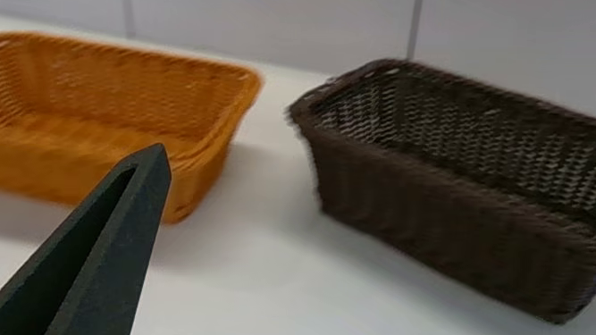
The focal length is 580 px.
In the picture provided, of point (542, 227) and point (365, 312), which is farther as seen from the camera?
point (365, 312)

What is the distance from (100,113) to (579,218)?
476 mm

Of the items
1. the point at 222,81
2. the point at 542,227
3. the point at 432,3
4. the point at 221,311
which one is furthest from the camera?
the point at 432,3

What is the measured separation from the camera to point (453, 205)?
1.253ft

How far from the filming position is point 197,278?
0.425 meters

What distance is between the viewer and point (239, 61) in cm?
79.2

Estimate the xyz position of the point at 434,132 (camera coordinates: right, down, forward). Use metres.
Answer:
(0.133, -0.034, 0.554)

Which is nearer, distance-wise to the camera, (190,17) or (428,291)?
(428,291)

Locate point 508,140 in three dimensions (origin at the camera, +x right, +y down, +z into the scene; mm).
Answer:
(192, -24, 512)

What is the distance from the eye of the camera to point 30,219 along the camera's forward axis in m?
0.475

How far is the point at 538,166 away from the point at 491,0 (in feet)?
0.799

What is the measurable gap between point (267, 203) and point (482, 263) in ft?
0.631

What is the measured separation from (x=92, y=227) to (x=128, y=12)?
785 millimetres

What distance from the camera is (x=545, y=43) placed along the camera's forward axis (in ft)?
2.164

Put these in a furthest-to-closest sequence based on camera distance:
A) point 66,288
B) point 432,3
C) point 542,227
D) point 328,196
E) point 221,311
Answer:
1. point 432,3
2. point 328,196
3. point 221,311
4. point 542,227
5. point 66,288

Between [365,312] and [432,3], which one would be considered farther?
[432,3]

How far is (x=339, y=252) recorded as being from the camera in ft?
1.481

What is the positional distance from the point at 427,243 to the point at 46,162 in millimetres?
293

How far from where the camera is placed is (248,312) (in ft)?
1.303

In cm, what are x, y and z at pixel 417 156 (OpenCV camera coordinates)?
(12.0, -1.0, 56.8)

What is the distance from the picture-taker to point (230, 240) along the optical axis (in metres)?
0.461

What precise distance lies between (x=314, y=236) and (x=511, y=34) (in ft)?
1.235

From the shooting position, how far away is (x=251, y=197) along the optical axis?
0.511 meters
